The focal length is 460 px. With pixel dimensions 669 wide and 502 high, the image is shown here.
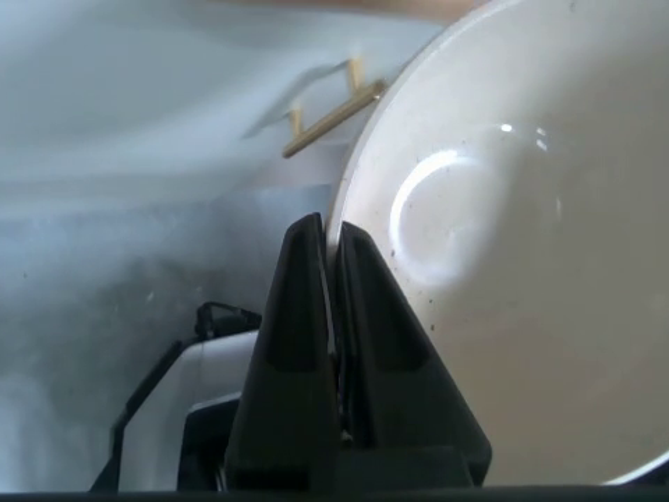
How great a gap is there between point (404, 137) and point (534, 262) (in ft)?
0.279

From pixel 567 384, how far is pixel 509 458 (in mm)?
43

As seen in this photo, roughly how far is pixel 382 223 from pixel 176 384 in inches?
21.70

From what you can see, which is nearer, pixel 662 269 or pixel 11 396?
pixel 662 269

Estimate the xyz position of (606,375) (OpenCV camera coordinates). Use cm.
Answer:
(10.8, 5.0, 18.9)

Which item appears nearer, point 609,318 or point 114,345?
point 609,318

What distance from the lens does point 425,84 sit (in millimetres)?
152

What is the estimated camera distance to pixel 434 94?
0.159m

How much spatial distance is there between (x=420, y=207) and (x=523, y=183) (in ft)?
0.153

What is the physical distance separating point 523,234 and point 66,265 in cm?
77.2

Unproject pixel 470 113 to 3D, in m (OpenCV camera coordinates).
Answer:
(0.051, -0.052, 0.176)

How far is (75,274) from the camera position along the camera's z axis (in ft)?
2.475

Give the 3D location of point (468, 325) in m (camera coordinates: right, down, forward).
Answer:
(0.057, 0.032, 0.198)

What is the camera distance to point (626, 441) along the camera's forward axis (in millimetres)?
172

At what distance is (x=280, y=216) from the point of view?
95.9 cm

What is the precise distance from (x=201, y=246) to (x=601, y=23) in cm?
80.0

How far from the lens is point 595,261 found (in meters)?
0.199

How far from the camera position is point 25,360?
71.7 centimetres

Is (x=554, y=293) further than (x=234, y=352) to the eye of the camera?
No

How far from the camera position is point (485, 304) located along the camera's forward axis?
0.201 metres

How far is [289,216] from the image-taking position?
0.967 meters
